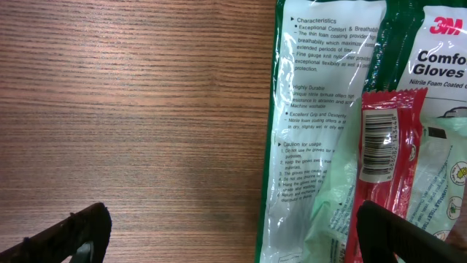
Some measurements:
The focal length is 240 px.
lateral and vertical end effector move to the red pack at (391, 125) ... 7 centimeters right / 3 centimeters up
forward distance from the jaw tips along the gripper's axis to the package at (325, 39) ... 6 centimeters
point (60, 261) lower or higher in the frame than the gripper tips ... lower
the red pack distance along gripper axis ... 2 centimeters
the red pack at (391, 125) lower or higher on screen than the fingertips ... higher
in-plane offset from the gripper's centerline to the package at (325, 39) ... 5 centimeters right / 6 centimeters up
